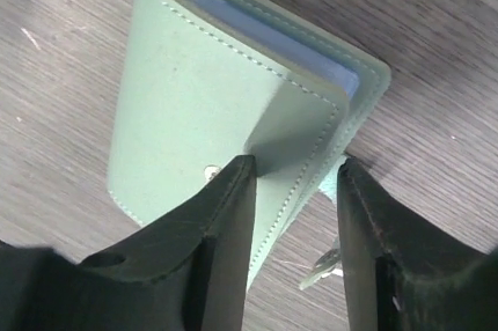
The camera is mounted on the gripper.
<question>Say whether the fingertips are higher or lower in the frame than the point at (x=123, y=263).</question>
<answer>Higher.</answer>
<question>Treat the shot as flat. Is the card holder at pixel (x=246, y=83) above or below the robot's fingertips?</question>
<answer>Above.</answer>
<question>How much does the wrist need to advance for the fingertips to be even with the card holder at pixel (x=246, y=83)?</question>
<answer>0.4 inches.</answer>
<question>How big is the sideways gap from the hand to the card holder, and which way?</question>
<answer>Left: 0.5 inches.</answer>
